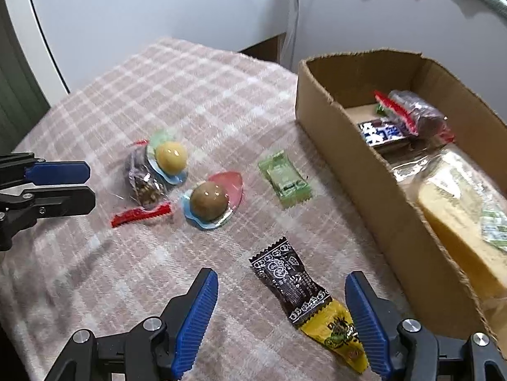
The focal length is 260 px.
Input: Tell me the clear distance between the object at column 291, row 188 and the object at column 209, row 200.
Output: 3 cm
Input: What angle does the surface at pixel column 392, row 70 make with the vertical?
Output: 10°
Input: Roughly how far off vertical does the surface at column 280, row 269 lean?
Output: 76°
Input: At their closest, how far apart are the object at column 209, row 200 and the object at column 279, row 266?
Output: 4 cm
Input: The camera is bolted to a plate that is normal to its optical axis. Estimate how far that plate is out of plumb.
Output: 55°
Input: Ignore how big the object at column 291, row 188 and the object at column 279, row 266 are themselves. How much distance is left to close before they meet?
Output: 3 cm
